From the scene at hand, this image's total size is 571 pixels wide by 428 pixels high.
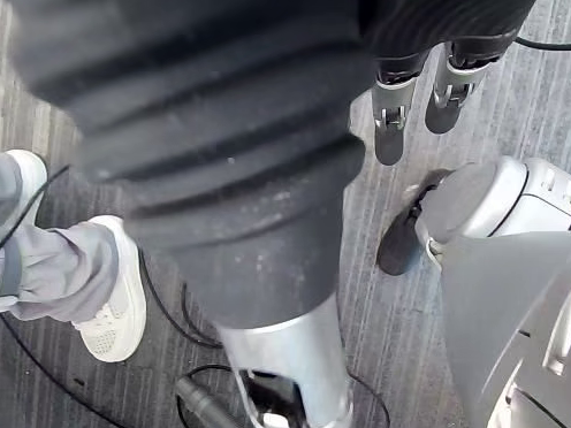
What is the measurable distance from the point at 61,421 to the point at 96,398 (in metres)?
0.119

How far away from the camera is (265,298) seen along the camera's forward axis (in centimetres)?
6.0

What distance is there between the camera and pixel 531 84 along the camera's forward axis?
1.789 feet

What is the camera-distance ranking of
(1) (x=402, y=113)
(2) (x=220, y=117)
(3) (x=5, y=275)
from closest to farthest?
(2) (x=220, y=117) < (1) (x=402, y=113) < (3) (x=5, y=275)

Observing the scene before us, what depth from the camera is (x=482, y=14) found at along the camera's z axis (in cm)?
9.0

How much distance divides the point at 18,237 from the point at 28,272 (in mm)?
48

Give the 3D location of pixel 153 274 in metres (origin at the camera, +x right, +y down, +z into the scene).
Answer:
(-0.250, 0.116, 0.664)

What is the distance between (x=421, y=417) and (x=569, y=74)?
2.008 feet

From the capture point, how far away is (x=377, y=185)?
0.586 metres

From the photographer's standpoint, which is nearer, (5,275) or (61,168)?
(5,275)

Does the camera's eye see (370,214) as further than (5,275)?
Yes

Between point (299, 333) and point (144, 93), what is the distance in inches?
1.78

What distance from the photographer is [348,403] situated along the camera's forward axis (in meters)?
0.072

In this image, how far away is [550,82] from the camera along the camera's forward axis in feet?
1.785

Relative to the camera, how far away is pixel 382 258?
1.889 feet

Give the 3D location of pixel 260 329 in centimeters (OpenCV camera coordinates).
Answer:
(-0.4, 2.1, 6.1)

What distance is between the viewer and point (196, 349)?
2.117 ft

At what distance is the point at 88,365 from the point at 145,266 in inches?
10.07

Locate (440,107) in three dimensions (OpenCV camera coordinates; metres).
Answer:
(0.071, -0.048, 0.163)

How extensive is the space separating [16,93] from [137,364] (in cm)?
58.8

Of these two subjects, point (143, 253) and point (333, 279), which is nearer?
point (333, 279)

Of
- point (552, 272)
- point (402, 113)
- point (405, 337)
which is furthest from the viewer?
point (405, 337)

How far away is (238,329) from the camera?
0.062 meters
